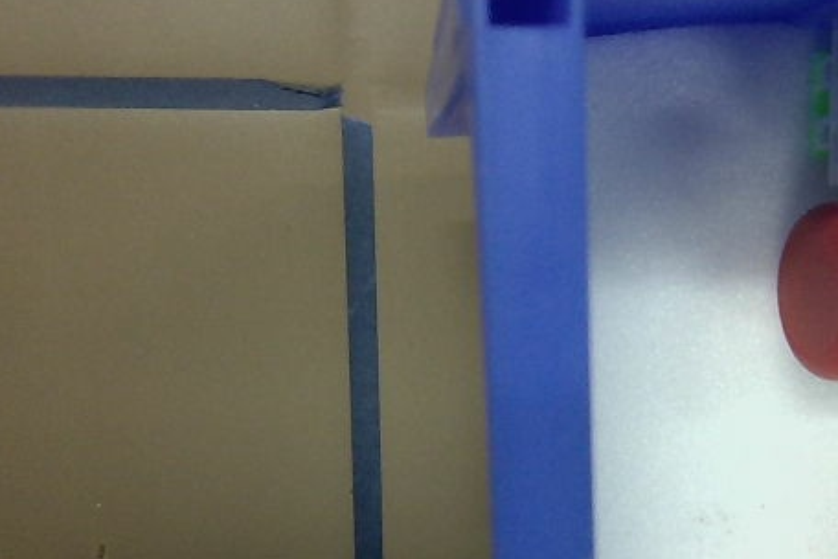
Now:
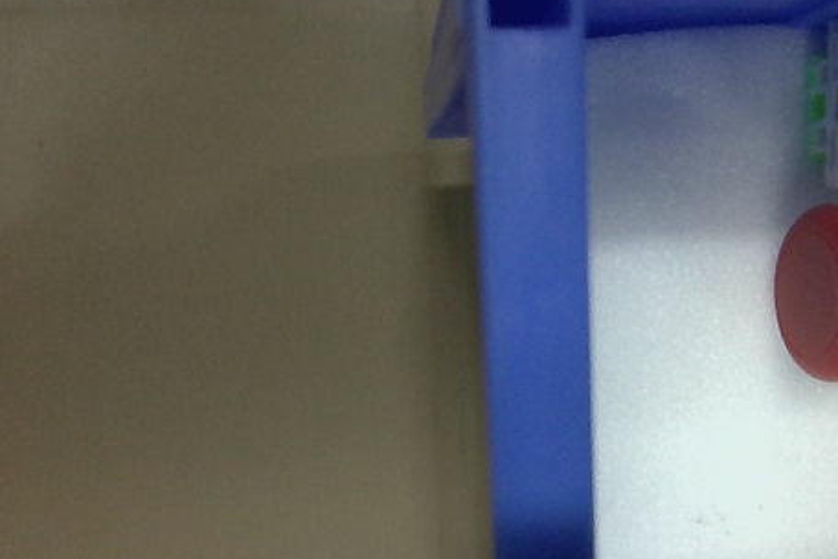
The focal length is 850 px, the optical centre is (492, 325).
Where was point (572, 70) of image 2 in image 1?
moved
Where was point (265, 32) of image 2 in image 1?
out of view
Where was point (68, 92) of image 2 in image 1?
out of view
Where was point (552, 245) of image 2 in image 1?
moved
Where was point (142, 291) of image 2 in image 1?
out of view
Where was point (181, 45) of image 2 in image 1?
out of view
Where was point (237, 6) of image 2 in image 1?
out of view
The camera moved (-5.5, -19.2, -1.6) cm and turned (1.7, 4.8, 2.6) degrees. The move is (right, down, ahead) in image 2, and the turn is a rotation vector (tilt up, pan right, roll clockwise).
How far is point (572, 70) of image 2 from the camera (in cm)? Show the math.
In image 1: it moved, so can't triangulate
Depth ≈ 9.0 cm
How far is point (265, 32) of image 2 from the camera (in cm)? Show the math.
In image 1: out of view, so can't triangulate
Depth ≈ 25.5 cm
